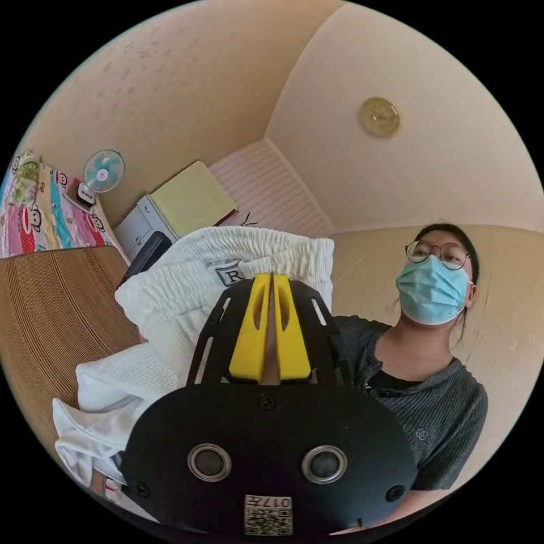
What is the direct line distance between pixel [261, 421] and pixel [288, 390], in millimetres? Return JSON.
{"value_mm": 15}
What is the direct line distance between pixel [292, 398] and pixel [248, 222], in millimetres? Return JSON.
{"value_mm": 2321}
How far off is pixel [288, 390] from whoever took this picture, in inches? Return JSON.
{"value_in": 2.0}
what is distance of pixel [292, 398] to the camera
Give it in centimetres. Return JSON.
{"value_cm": 4.7}
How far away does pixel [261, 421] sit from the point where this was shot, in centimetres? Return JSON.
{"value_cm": 4.0}
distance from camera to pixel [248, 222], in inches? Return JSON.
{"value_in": 85.7}
